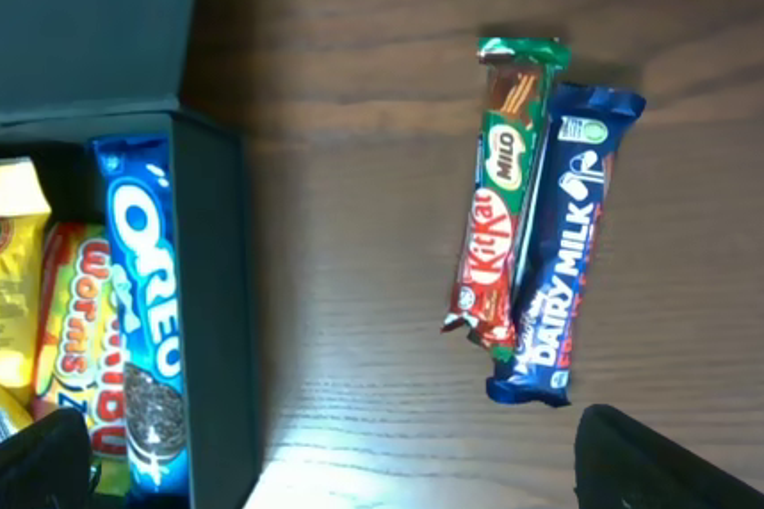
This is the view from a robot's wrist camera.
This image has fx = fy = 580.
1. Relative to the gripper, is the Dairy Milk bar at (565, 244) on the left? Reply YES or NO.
NO
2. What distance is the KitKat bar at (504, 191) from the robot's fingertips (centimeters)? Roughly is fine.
18
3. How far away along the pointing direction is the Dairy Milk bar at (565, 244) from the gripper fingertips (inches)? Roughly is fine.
6
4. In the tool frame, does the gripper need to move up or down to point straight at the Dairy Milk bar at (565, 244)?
down
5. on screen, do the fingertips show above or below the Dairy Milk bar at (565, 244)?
below
